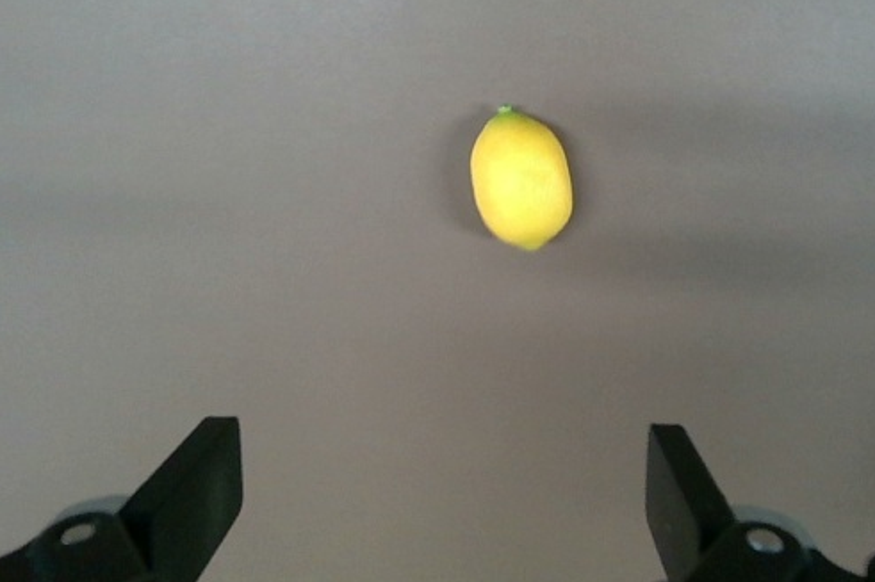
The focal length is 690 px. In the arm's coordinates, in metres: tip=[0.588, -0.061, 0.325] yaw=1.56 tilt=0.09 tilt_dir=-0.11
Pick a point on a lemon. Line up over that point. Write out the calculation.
Lemon: at (521, 171)
Spot straight below the gripper: (476, 214)
Offset right in the image ≈ 0.029 m
Offset up in the image ≈ 0.029 m
Image right, in the arm's axes = (cos(yaw), sin(yaw)) = (cos(1.56), sin(1.56)) = (0.011, 1.000)
Image up, in the arm's axes = (-sin(yaw), cos(yaw)) = (-1.000, 0.011)
Move = offset right × image right + offset up × image up = 0.029 × (0.011, 1.000) + 0.029 × (-1.000, 0.011) = (-0.029, 0.029) m
New position = tip + move = (0.588, -0.061) + (-0.029, 0.029) = (0.559, -0.032) m
Distance to move = √((-0.029)² + 0.029²) = 0.041 m
Lined up before moving (within 0.02 m)? 0.041 ≥ 0.02, so no
